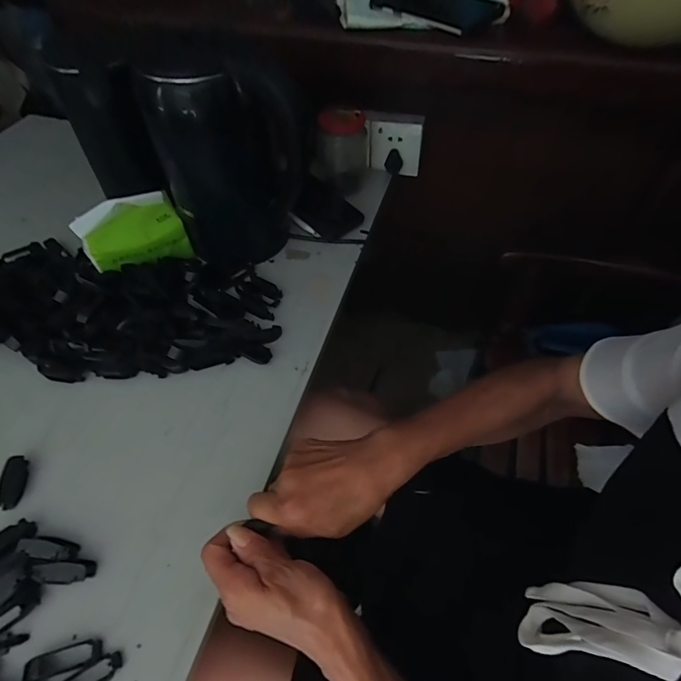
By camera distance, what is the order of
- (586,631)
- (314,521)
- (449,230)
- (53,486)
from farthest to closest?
(449,230) > (53,486) > (314,521) > (586,631)

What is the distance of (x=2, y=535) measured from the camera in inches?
14.53

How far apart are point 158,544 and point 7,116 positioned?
204.4cm

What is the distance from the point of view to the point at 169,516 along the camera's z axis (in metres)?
0.39

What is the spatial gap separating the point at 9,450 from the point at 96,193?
0.42 m

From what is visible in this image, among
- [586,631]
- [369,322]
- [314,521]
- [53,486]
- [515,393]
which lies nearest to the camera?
[586,631]

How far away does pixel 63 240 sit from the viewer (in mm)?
607

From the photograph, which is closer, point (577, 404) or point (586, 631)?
point (586, 631)

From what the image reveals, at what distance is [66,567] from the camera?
346 millimetres

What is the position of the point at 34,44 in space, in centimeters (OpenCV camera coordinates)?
(-130.1, -126.1, 171.9)

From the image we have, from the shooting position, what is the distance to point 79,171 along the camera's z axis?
67.9cm

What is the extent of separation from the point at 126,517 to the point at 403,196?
2.176 feet

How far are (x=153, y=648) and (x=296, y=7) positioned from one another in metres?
0.72

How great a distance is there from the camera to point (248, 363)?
1.570 ft

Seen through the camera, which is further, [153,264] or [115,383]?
[153,264]

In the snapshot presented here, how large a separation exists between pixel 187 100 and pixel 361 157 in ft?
1.03

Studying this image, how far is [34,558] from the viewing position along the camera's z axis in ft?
1.15

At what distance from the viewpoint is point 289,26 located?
0.53m

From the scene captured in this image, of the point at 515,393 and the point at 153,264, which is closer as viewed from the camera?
the point at 515,393

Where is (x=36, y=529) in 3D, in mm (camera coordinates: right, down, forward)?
(-286, 178, 380)

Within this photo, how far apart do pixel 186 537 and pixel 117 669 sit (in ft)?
0.33

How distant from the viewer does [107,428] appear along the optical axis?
1.438ft

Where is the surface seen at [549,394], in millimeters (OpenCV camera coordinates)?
(191, 50, 369)
